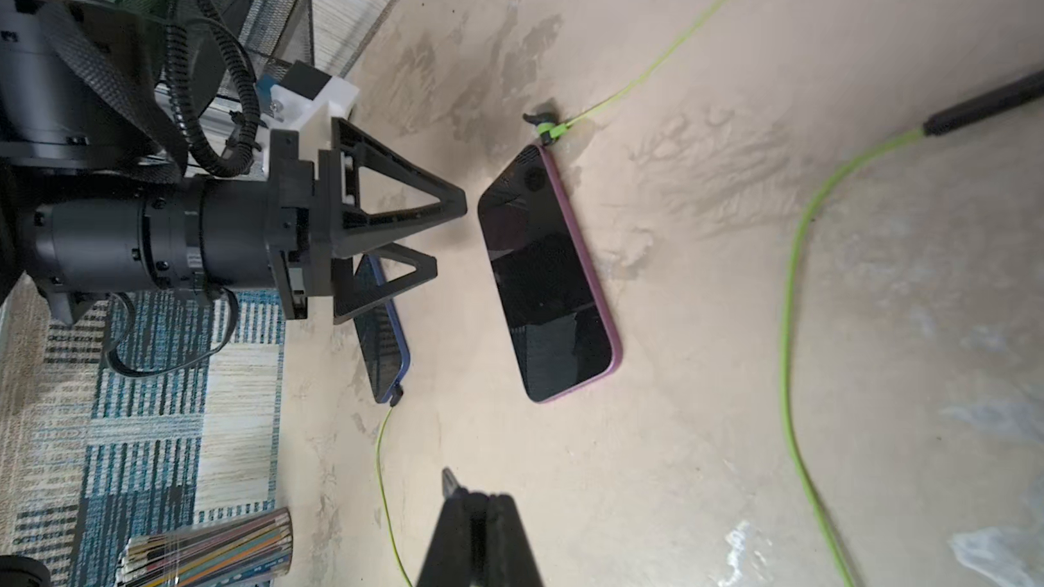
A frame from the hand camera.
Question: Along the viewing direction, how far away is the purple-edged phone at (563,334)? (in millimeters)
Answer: 259

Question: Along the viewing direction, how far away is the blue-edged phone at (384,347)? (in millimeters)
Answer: 437

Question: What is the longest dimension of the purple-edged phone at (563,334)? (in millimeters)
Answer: 149

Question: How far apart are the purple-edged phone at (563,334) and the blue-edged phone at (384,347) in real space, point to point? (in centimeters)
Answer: 23.2

